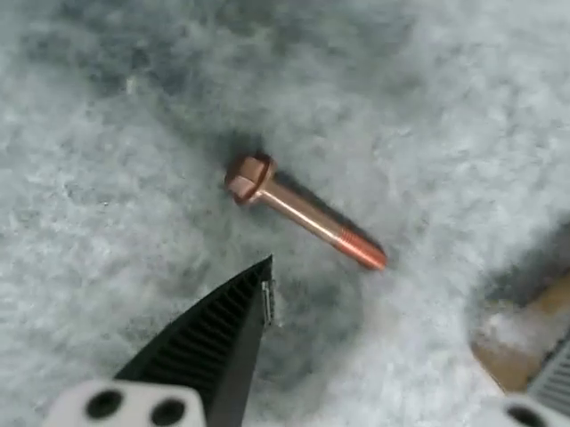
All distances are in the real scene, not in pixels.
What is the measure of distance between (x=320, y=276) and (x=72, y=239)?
94mm

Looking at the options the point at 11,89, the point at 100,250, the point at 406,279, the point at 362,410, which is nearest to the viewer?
the point at 11,89

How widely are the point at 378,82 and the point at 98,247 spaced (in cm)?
11.7

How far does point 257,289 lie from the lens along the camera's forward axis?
0.119 metres

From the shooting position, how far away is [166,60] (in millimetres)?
128

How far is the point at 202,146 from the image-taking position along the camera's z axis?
0.139 metres

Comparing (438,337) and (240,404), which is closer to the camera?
(240,404)

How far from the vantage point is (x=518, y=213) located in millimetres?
176

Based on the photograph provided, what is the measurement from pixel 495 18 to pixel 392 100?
0.156 feet

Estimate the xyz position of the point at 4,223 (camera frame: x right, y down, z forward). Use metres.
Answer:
(-0.094, 0.003, 0.135)

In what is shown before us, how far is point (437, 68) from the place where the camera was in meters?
0.147

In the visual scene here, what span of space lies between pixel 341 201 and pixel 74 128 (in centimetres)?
9.6

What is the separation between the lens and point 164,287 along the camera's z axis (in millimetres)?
154

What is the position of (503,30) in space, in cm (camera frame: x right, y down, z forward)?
(8.1, -6.7, 14.8)

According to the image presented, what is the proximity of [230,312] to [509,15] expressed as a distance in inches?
5.66

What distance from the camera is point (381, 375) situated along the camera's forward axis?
192mm

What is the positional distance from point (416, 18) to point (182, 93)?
0.085 metres

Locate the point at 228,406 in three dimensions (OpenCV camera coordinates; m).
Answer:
(-0.012, 0.042, 0.087)

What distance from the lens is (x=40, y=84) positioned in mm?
124

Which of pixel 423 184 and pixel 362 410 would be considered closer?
pixel 423 184

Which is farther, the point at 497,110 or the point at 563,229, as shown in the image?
the point at 563,229

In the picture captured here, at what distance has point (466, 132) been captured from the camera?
0.158 meters

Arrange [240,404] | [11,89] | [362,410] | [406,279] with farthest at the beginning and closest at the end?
[362,410]
[406,279]
[11,89]
[240,404]
